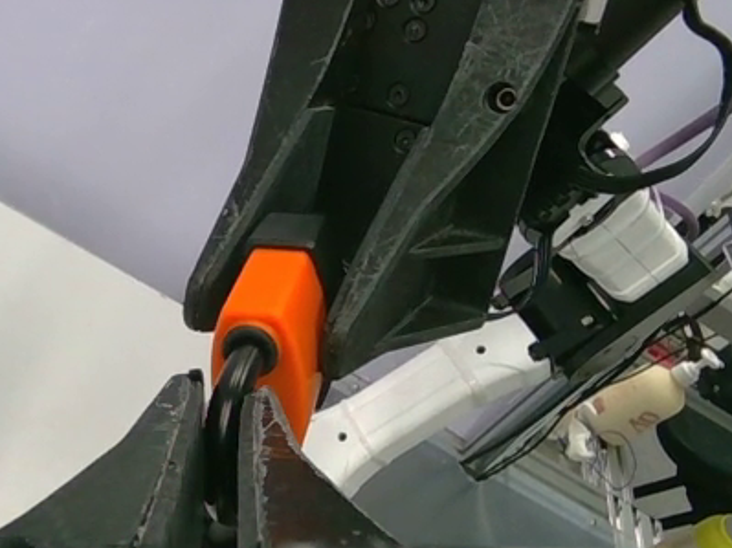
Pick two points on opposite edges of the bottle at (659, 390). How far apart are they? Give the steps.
Actual span ≈ 23.5 cm
Opposite edges: (567, 443), (718, 357)
Span in the image = √((718 - 567)² + (443 - 357)²) = 174 px
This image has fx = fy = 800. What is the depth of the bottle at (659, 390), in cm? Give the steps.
Depth = focal length × actual span / span in the image = 800 × 23.5 / 174 = 108.0 cm
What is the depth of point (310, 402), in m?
0.16
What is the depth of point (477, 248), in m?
0.20
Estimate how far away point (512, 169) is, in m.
0.20
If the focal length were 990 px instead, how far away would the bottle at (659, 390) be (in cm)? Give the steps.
Depth = focal length × actual span / span in the image = 990 × 23.5 / 174 = 133.7 cm
